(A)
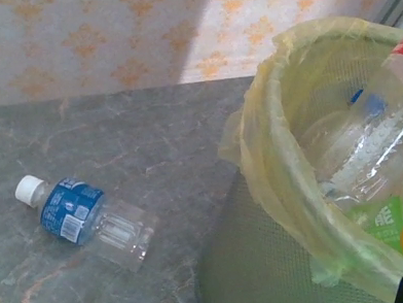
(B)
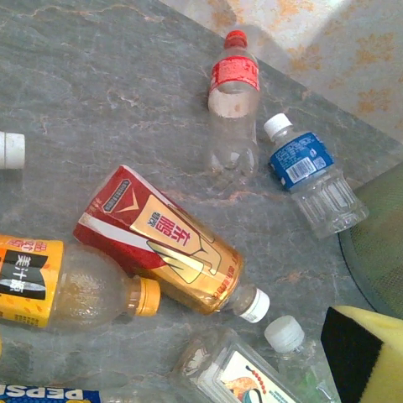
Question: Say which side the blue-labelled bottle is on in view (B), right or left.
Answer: right

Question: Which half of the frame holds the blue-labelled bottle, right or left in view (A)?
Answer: left

